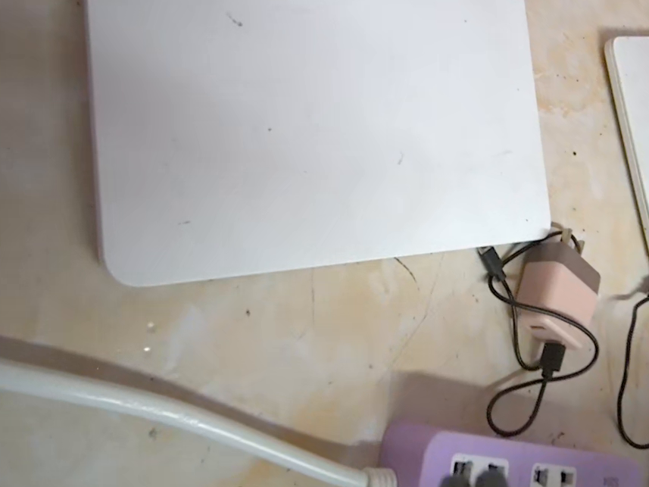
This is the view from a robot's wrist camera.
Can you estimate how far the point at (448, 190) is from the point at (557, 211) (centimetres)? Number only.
10.0
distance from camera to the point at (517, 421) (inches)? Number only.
10.4
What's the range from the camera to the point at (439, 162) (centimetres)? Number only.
23.6
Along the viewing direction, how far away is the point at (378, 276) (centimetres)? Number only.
23.2
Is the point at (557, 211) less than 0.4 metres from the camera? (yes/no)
Yes.
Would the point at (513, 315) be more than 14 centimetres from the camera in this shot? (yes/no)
Yes.
